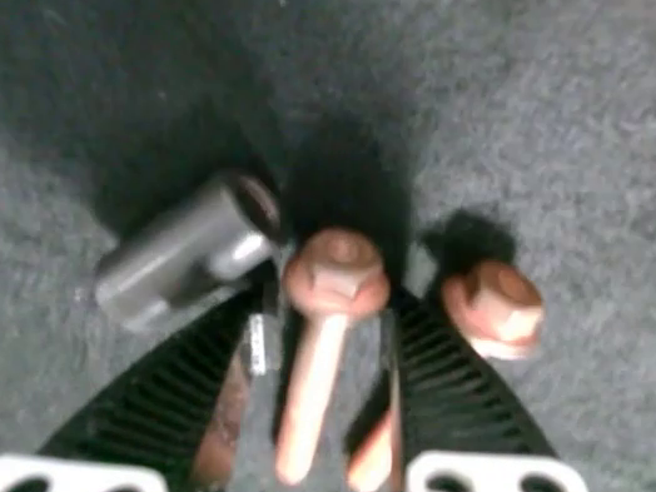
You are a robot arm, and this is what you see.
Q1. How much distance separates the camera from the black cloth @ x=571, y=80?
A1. Approx. 9.6 centimetres.

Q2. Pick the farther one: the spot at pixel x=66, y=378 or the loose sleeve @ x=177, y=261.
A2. The spot at pixel x=66, y=378.

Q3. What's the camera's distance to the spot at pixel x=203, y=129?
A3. Approx. 10.6 centimetres.

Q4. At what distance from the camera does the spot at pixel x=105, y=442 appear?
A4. Approx. 8.4 centimetres.

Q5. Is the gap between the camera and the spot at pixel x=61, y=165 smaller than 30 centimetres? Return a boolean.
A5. True

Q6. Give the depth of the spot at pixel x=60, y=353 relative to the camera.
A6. Approx. 13.8 centimetres.

